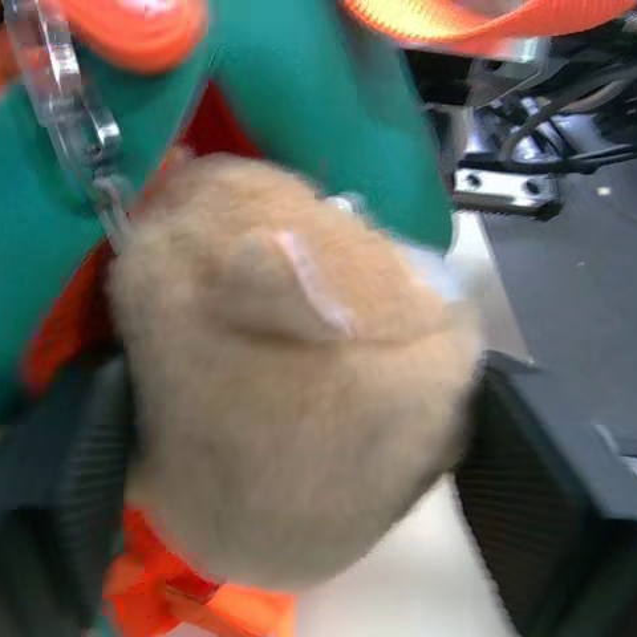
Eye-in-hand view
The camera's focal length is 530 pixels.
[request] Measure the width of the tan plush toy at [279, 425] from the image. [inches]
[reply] 2.2 inches or so.
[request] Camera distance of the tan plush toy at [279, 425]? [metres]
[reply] The tan plush toy at [279, 425] sits about 0.069 metres away.
